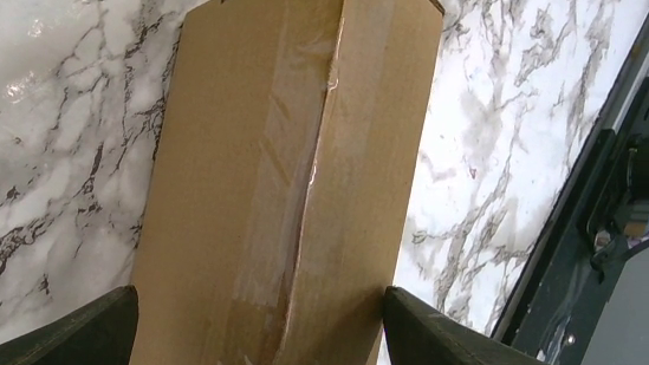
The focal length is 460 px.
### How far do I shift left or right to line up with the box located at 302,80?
Close to 1.3 centimetres to the right.

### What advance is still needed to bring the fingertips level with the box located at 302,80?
3.2 centimetres along the approach axis.

